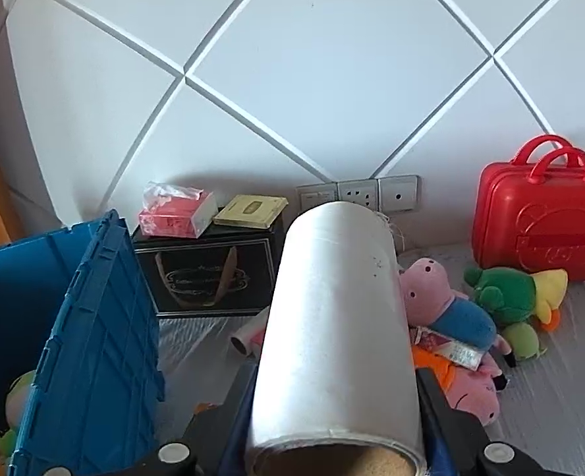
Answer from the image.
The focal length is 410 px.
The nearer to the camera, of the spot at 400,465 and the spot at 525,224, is the spot at 400,465.
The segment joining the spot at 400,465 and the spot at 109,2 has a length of 30.5 inches.
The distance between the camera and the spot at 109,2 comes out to 22.9 inches.
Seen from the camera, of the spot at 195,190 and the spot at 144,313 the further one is the spot at 195,190.
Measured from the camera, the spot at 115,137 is 28.1 inches away.
